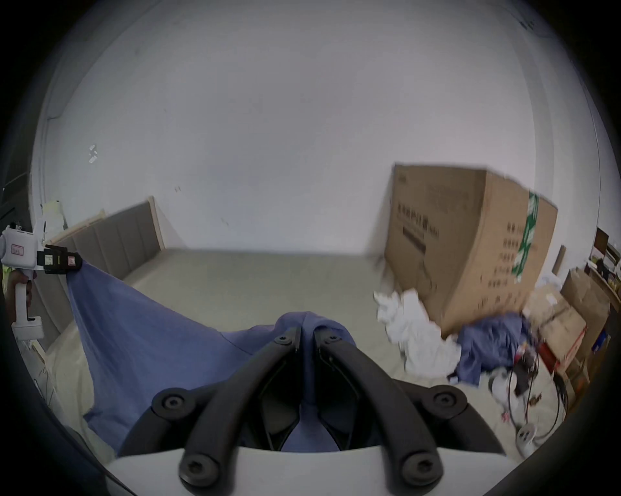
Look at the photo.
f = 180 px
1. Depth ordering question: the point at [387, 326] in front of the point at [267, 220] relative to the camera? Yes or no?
Yes.
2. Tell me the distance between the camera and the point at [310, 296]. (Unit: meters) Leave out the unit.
0.68
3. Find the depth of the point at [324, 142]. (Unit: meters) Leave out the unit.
0.80
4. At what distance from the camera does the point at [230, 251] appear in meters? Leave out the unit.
1.05
